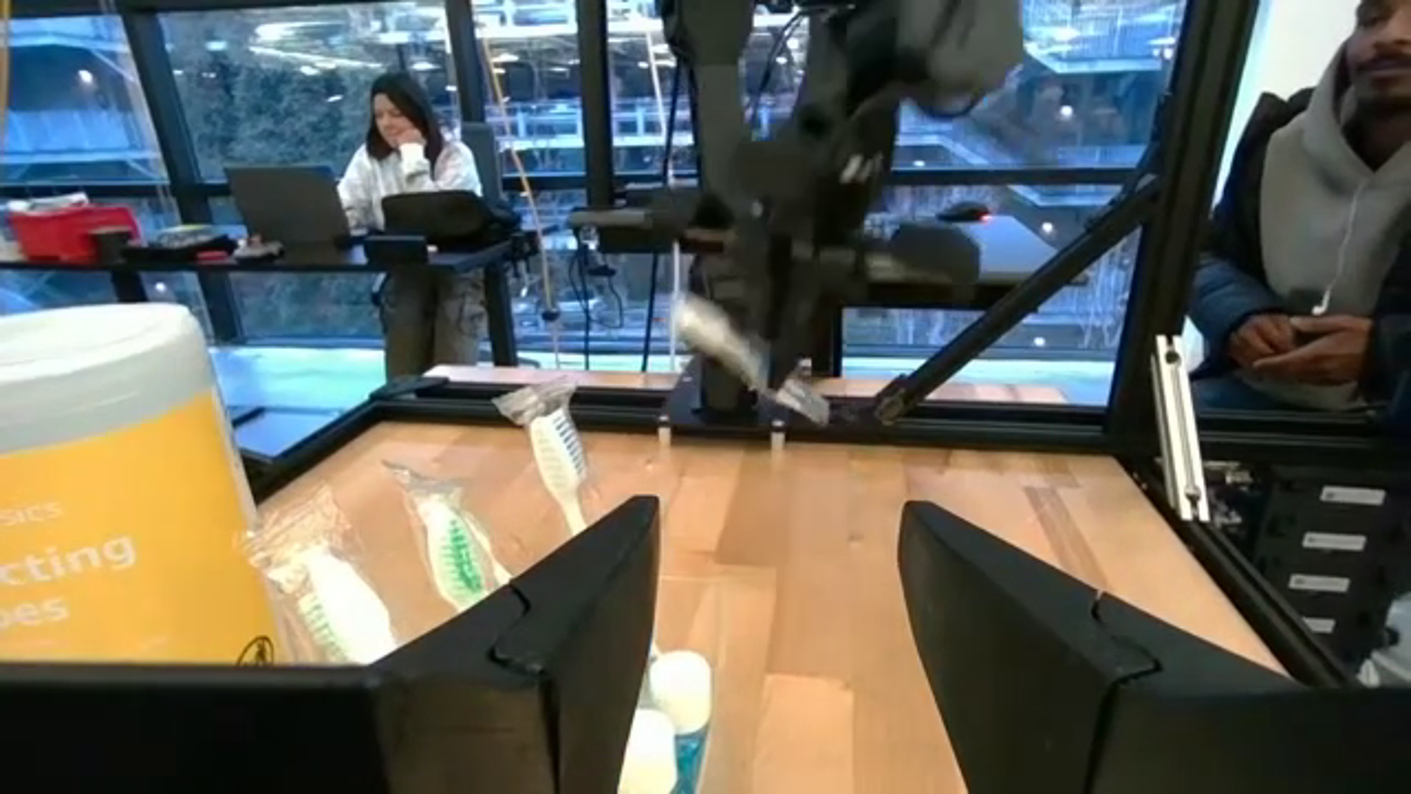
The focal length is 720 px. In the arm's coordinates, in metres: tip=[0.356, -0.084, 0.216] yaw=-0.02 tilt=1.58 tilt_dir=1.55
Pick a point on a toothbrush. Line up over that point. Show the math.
Toothbrush: at (556, 440)
Where the gripper would land: below the image
Error right in the image ≈ -0.066 m
Error up in the image ≈ 0.140 m
Image right, in the arm's axes = (cos(yaw), sin(yaw)) = (cos(-0.02), sin(-0.02)) = (1.000, -0.020)
Image up, in the arm's axes = (-sin(yaw), cos(yaw)) = (0.020, 1.000)
Move = error right · image right + error up · image up = -0.066 · (1.000, -0.020) + 0.140 · (0.020, 1.000) = (-0.063, 0.141) m
Target = tip + move = (0.356, -0.084) + (-0.063, 0.141) = (0.293, 0.057) m
Length of the move = √((-0.063)² + 0.141²) = 0.154 m
Lined up before moving (within 0.02 m)? 0.154 ≥ 0.02, so no
